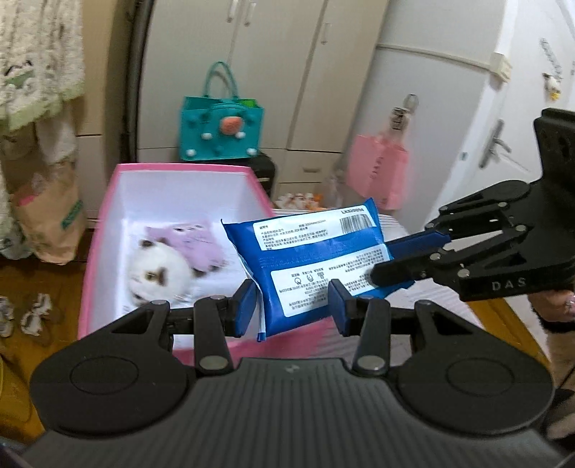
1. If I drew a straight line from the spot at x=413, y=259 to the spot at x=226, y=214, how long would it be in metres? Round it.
0.34 m.
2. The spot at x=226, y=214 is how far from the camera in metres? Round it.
0.44 m.
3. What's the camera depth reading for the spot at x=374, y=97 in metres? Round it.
1.20 m.
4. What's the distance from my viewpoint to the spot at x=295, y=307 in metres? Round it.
0.16 m.
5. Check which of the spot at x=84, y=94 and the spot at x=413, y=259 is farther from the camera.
The spot at x=84, y=94.
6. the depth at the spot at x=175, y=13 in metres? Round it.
0.67 m.
